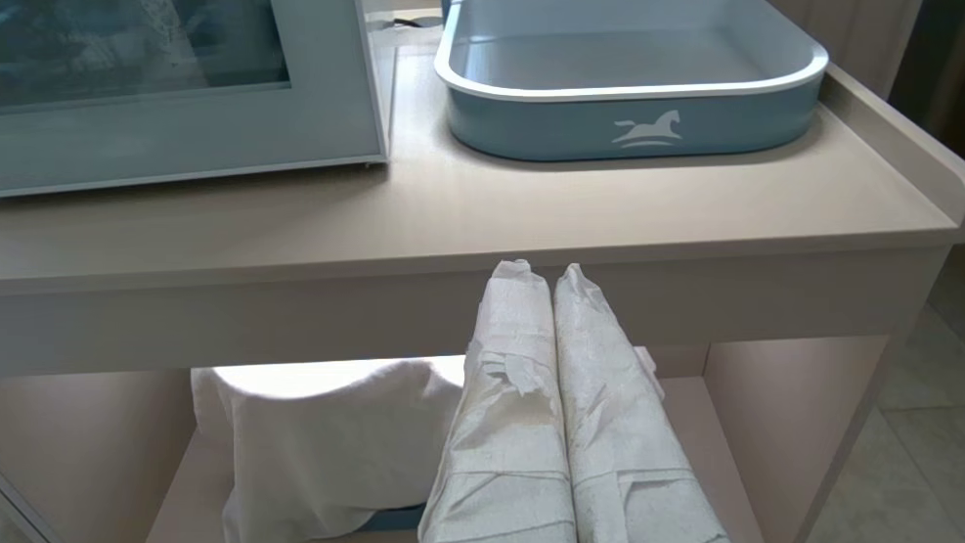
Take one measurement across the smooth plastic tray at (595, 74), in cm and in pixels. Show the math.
Actual size: about 32.0 cm
Edges: (442, 82), (826, 63)
Size in the image = sqrt((826 - 442)^2 + (82 - 63)^2) = 384 px
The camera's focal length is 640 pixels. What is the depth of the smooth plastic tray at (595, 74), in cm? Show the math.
Distance = focal length * actual size / size in the image = 640 * 32.0 / 384 = 53.3 cm
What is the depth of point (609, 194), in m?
0.490
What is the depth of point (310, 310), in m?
0.472
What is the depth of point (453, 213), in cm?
48.0
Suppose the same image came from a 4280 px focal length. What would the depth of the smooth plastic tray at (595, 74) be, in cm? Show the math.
Distance = focal length * actual size / size in the image = 4280 * 32.0 / 384 = 356.7 cm
